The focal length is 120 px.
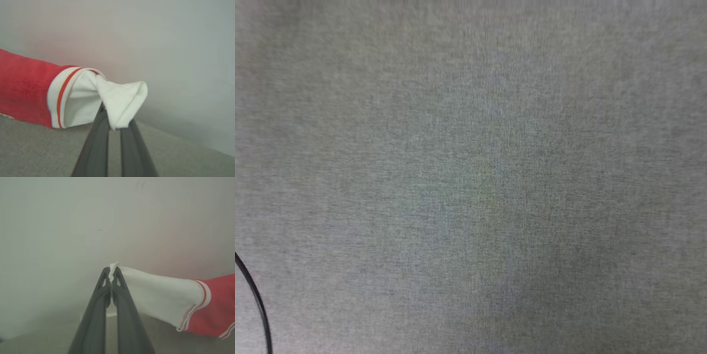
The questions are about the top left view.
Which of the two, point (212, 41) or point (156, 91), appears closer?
point (212, 41)

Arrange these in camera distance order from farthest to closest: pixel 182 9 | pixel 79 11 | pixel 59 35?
pixel 59 35 → pixel 79 11 → pixel 182 9

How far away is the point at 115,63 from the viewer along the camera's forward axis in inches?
11.61

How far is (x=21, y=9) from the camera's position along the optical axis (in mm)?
258

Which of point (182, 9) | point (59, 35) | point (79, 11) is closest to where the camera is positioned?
point (182, 9)

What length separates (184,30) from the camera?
0.216m

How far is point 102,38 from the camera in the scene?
0.859ft

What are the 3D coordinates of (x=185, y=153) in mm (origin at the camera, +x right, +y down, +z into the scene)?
(127, 120, 222)

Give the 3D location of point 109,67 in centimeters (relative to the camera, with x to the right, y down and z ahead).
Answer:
(-2.1, -5.4, 30.8)

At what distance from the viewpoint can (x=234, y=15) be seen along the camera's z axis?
0.183 m

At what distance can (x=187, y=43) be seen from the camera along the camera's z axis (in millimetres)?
229

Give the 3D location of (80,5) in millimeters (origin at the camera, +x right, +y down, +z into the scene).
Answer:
(-73, -163, 227)

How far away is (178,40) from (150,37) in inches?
2.08

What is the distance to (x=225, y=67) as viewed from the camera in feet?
0.788

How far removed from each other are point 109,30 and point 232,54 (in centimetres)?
24.3

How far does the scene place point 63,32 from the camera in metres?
0.273

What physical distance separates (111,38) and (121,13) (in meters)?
0.052

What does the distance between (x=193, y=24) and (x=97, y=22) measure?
0.585ft

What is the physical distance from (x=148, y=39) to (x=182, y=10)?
0.234ft

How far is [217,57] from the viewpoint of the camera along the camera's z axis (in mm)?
231

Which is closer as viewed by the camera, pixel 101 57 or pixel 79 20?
pixel 79 20

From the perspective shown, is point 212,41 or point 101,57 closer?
point 212,41

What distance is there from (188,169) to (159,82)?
0.183m
